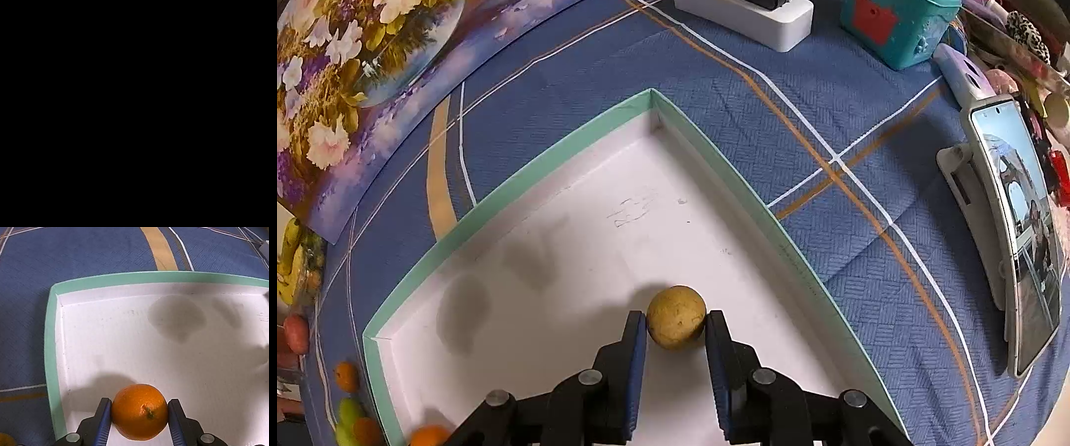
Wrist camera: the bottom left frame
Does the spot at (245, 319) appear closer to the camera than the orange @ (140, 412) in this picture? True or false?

False

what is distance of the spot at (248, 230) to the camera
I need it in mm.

305 mm

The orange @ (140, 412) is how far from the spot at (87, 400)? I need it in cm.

5 cm

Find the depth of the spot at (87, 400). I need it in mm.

131 mm

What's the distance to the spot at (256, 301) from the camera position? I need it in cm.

21 cm

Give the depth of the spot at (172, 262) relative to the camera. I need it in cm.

20 cm

